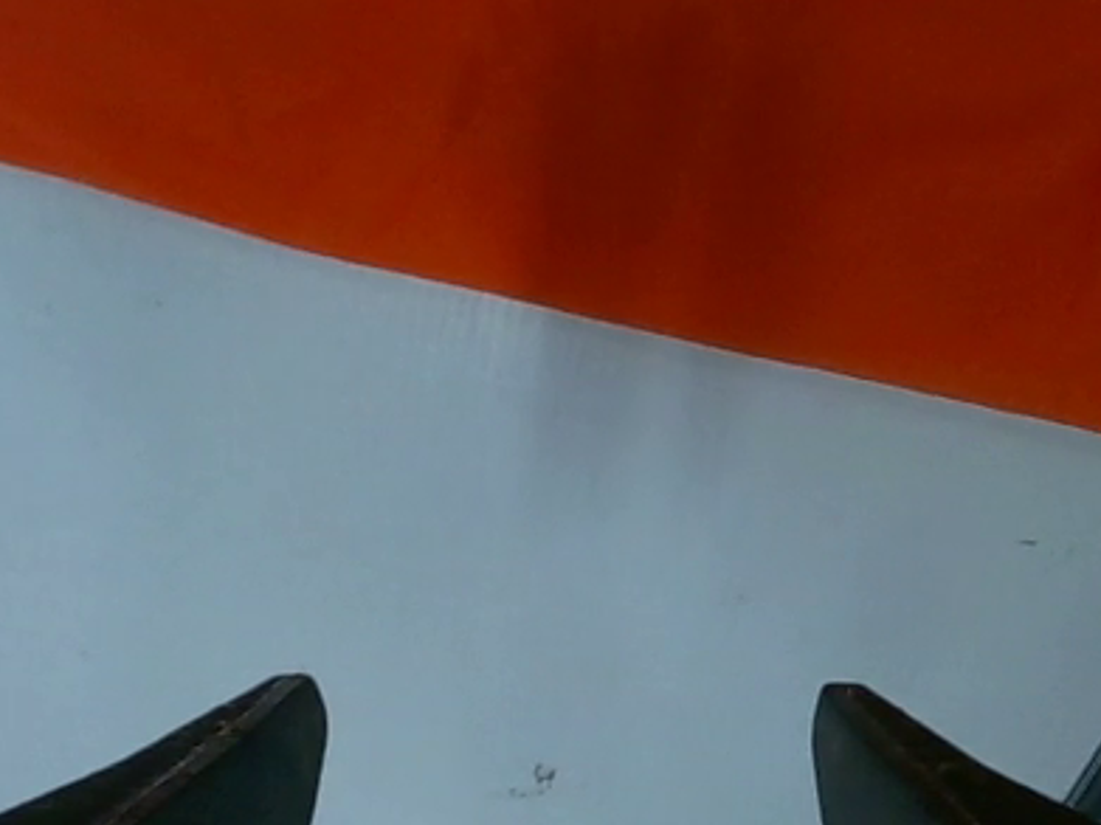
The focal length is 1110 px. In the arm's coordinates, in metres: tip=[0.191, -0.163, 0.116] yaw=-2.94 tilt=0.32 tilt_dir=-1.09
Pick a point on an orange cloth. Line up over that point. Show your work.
Orange cloth: pixel (1029, 150)
Going straight down, the gripper lands at: (629, 391)
Error right in the image ≈ 0.072 m
Error up in the image ≈ 0.054 m
Image right, in the arm's axes = (cos(yaw), sin(yaw)) = (cos(-2.94), sin(-2.94)) = (-0.980, -0.200)
Image up, in the arm's axes = (-sin(yaw), cos(yaw)) = (0.200, -0.980)
Move = error right × image right + error up × image up = 0.072 × (-0.980, -0.200) + 0.054 × (0.200, -0.980) = (-0.060, -0.067) m
Goal = tip + move = (0.191, -0.163) + (-0.060, -0.067) = (0.131, -0.230) m
Length of the move = √((-0.060)² + (-0.067)²) = 0.090 m
Lined up to begin with (within 0.02 m)? 0.090 ≥ 0.02, so no
